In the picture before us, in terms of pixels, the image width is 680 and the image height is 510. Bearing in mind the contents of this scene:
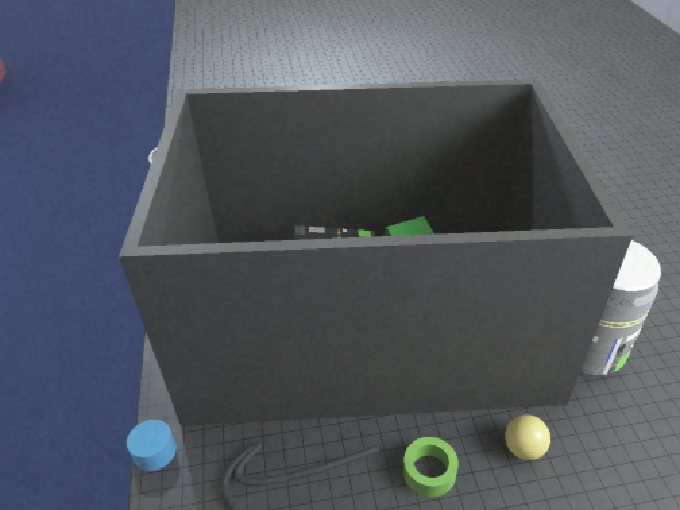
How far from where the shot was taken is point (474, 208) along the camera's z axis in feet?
2.435

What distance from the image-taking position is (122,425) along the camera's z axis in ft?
5.333

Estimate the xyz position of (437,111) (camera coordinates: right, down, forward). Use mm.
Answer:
(105, -155, 652)

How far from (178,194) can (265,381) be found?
19.3cm

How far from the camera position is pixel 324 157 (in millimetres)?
687

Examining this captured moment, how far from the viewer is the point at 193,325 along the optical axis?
1.633 ft

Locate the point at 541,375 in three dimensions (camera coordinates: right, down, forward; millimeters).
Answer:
(189, 113, 561)

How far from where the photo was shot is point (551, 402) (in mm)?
591

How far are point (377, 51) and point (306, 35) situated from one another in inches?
6.61

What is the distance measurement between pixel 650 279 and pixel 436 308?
0.693 feet

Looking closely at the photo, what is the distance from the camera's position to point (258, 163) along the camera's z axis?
27.17 inches

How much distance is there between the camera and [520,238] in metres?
0.449

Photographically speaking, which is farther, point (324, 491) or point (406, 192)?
point (406, 192)

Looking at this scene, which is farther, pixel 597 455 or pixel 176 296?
pixel 597 455

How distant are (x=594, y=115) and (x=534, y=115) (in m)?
0.464

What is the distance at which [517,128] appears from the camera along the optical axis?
66.9cm
